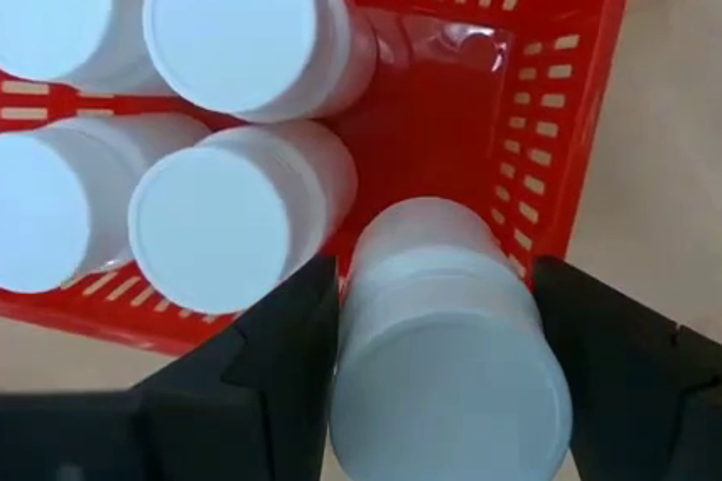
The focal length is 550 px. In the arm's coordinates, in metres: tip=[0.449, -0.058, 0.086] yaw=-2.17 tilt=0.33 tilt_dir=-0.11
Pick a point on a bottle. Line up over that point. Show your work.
Bottle: at (446, 356)
Going straight down, the gripper lands at: (438, 279)
Offset right in the picture: about 0.004 m
Offset up in the picture: about -0.002 m
Picture right, in the arm's axes = (cos(yaw), sin(yaw)) = (cos(-2.17), sin(-2.17)) = (-0.564, -0.826)
Picture up, in the arm's axes = (-sin(yaw), cos(yaw)) = (0.826, -0.564)
Move = offset right * picture right + offset up * picture up = 0.004 * (-0.564, -0.826) + (-0.002) * (0.826, -0.564) = (-0.004, -0.002) m
Goal = tip + move = (0.449, -0.058) + (-0.004, -0.002) = (0.445, -0.060) m
Distance to move = sqrt((-0.004)^2 + (-0.002)^2) = 0.004 m
Lined up before the move (within 0.02 m)? 0.004 < 0.02, so yes
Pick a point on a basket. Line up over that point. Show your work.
Basket: at (569, 76)
Going straight down, the gripper lands at: (438, 279)
Offset right in the picture: about 0.029 m
Offset up in the picture: about 0.043 m
Picture right, in the arm's axes = (cos(yaw), sin(yaw)) = (cos(-2.17), sin(-2.17)) = (-0.564, -0.826)
Picture up, in the arm's axes = (-sin(yaw), cos(yaw)) = (0.826, -0.564)
Move = offset right * picture right + offset up * picture up = 0.029 * (-0.564, -0.826) + 0.043 * (0.826, -0.564) = (0.019, -0.048) m
Goal = tip + move = (0.449, -0.058) + (0.019, -0.048) = (0.468, -0.106) m
Distance to move = sqrt(0.019^2 + (-0.048)^2) = 0.052 m
Lined up before the move (within 0.02 m)? 0.052 >= 0.02, so no
